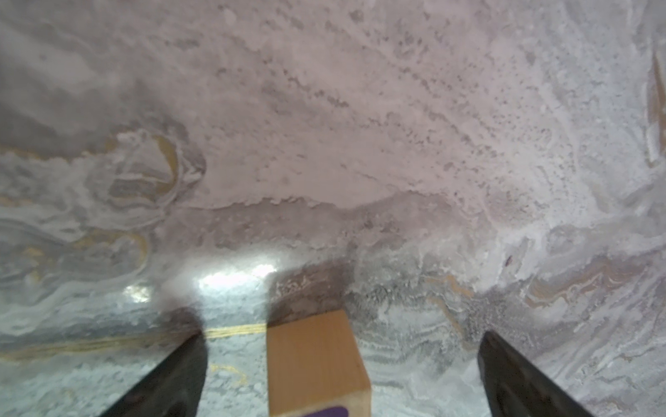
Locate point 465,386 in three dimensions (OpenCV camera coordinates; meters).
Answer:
(0.071, 0.088, 0.153)

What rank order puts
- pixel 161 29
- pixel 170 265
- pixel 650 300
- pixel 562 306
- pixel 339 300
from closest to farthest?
pixel 161 29 → pixel 170 265 → pixel 339 300 → pixel 562 306 → pixel 650 300

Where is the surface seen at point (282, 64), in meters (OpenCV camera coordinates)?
(-0.013, -0.036, 0.073)

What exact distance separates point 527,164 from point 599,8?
53 millimetres

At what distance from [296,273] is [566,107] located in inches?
4.56

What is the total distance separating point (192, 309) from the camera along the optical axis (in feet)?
0.310

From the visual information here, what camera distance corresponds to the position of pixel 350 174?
9.0 centimetres

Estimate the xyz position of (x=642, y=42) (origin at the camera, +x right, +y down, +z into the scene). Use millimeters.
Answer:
(117, -59, 97)

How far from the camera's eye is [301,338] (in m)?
0.100

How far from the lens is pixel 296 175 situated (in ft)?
0.281

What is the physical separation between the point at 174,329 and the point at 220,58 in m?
0.080

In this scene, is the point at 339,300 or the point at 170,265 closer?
the point at 170,265

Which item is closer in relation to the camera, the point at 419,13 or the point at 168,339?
the point at 419,13

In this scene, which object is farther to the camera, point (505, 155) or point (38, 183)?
point (505, 155)

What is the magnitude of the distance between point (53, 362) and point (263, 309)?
61 mm

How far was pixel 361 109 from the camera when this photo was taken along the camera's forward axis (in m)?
0.082

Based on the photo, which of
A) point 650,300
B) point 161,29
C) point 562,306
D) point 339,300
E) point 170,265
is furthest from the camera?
point 650,300

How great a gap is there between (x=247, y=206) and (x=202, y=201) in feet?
0.040

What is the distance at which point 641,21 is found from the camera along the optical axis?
0.094m

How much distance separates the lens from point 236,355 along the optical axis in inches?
4.19

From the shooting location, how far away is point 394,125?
0.087m

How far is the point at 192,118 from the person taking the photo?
0.239 ft

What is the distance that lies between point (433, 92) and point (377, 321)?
3.34 inches
